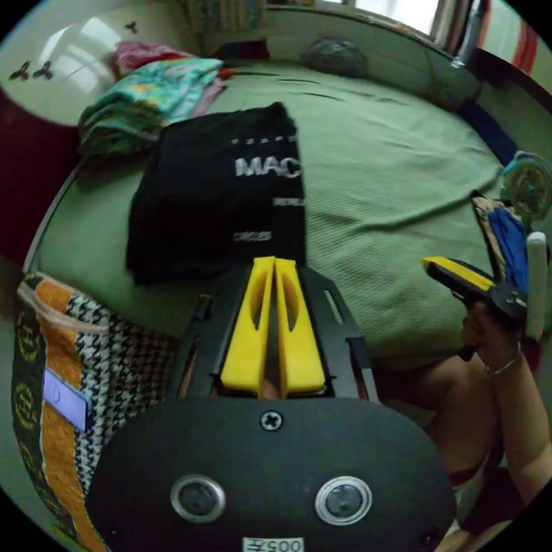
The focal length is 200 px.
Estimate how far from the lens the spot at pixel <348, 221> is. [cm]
46.9 centimetres
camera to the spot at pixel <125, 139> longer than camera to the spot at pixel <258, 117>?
Yep
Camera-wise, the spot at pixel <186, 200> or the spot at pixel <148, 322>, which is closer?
The spot at pixel <186, 200>
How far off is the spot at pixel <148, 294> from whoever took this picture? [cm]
38.6 centimetres
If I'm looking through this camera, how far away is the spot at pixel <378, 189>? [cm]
51.3 centimetres
